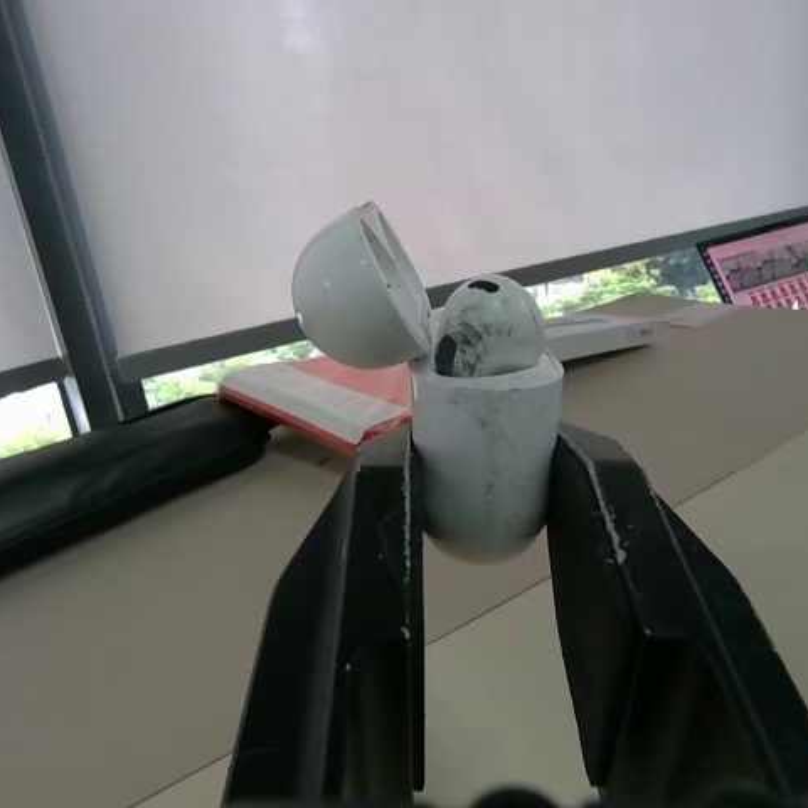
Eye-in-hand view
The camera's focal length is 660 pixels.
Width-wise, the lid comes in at 0.017 m.
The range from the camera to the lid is 0.078 m.
